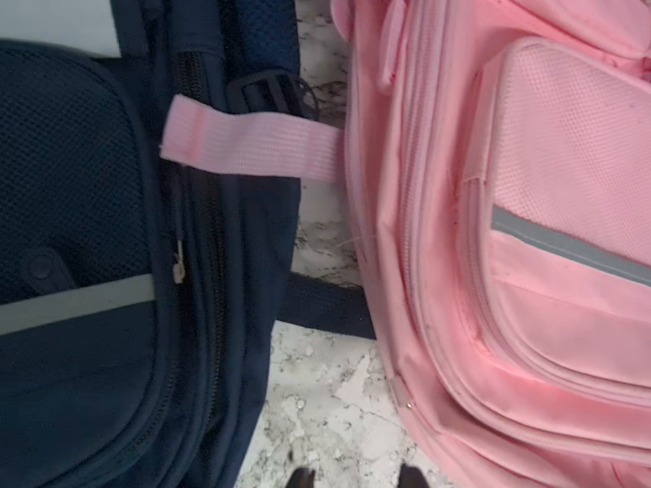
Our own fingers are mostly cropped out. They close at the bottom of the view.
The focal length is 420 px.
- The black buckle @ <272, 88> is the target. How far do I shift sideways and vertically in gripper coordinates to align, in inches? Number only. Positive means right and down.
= (-1.2, -2.5)
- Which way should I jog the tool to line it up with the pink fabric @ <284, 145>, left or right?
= left
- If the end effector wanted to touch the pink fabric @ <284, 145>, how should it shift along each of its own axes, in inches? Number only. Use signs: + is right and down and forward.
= (-1.0, -1.7, 4.4)
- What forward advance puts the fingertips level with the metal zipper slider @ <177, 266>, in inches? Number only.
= 3.0
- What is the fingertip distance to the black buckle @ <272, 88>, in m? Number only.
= 0.143
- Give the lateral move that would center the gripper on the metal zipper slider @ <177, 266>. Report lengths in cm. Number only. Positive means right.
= -6.3
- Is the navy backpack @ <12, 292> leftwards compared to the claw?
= yep
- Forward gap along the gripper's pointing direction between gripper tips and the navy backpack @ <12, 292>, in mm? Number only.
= 57
